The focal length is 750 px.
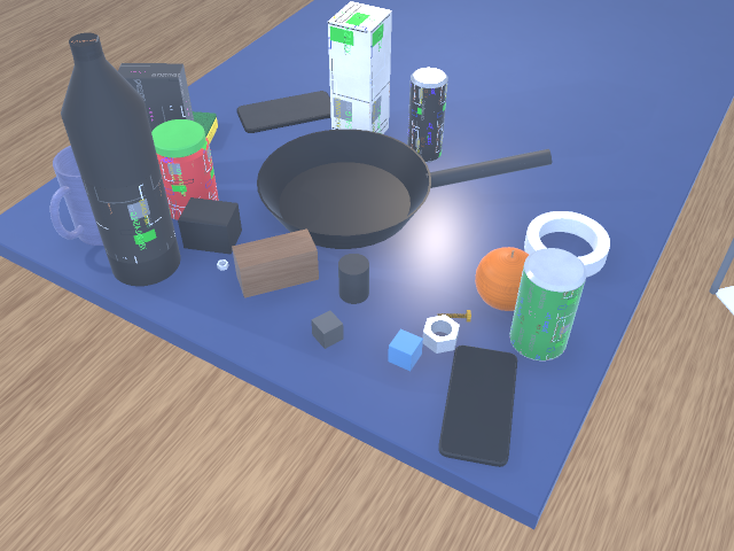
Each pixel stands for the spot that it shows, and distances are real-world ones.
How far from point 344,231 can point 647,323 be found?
4.536ft

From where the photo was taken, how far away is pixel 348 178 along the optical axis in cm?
110.2

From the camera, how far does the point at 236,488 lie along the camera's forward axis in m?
1.746

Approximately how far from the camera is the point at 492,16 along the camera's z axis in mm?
1482

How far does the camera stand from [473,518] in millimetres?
1694

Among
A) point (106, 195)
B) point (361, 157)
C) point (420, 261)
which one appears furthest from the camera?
point (361, 157)

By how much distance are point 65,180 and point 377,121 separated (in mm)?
463

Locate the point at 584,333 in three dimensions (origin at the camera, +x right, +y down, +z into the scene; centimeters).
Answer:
(25.9, 6.9, 89.5)

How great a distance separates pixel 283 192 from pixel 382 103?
212mm

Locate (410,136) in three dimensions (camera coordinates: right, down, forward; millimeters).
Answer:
(64, -207, 1116)

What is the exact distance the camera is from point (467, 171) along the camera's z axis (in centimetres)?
103.6

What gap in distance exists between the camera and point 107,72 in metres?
0.779

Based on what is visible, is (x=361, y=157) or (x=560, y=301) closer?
(x=560, y=301)

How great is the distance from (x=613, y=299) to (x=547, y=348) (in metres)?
0.147

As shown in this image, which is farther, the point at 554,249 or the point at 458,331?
the point at 458,331

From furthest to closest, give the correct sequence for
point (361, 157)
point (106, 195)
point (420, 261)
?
point (361, 157) > point (420, 261) > point (106, 195)

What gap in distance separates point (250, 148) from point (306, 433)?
0.906 m

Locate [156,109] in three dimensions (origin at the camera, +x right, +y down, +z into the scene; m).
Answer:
(-0.282, -0.222, 1.009)

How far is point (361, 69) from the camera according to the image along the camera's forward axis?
3.502ft

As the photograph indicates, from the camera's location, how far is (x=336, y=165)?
44.25 inches

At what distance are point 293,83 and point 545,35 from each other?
0.500 m

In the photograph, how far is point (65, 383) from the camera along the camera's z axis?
6.426ft

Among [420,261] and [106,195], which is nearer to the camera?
[106,195]
